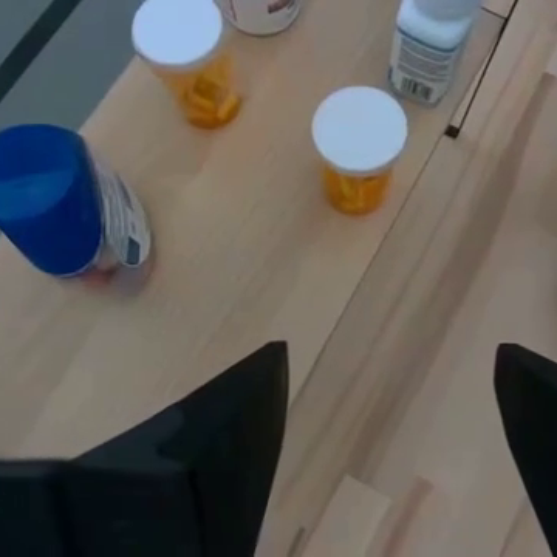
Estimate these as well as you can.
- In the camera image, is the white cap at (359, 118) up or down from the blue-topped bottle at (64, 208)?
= up
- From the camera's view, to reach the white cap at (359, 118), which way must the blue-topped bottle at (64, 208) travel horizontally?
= right
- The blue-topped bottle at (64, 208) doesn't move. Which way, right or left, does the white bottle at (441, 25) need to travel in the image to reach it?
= left
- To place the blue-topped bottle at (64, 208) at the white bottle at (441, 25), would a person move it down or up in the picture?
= up
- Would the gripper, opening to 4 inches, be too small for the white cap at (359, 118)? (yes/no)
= No
